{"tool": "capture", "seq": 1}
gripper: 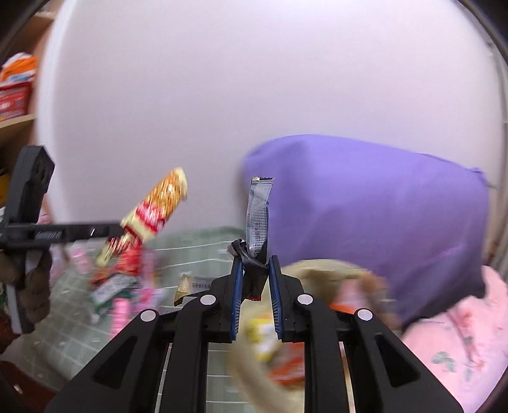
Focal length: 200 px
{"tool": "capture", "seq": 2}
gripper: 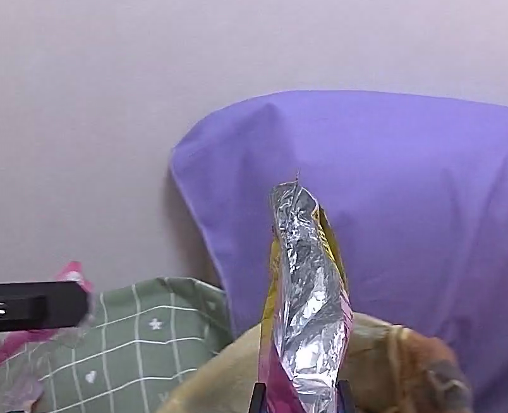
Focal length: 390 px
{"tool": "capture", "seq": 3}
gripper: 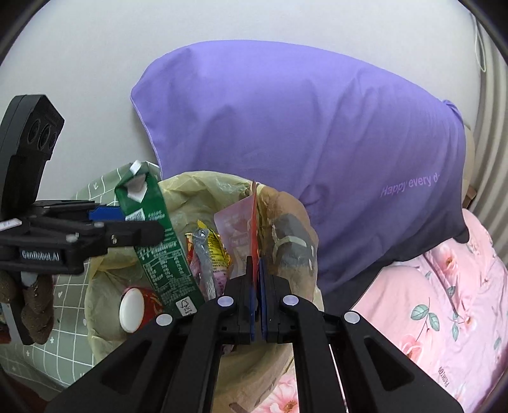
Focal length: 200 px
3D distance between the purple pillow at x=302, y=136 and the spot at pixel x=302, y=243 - 18.1 cm.
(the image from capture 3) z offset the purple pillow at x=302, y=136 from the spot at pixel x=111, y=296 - 9.5 cm.
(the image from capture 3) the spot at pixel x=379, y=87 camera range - 26.9 cm.
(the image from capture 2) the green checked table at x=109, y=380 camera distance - 39.5 cm.
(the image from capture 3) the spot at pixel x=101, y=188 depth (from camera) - 33.2 cm.
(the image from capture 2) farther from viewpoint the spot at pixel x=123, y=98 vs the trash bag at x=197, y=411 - The spot at pixel x=123, y=98.
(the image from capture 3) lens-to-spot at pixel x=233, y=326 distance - 6.8 cm.
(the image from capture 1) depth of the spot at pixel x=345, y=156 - 34.9 cm.
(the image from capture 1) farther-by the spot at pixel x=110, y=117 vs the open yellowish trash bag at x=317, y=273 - 6.0 cm.
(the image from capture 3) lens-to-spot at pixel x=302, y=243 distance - 12.6 cm.
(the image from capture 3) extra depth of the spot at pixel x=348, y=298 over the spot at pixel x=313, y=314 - 30.1 cm.
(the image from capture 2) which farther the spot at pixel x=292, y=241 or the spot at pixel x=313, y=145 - The spot at pixel x=313, y=145.
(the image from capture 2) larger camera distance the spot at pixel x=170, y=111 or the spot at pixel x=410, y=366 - The spot at pixel x=170, y=111.
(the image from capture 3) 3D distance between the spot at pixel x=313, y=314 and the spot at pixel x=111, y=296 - 20.5 cm.
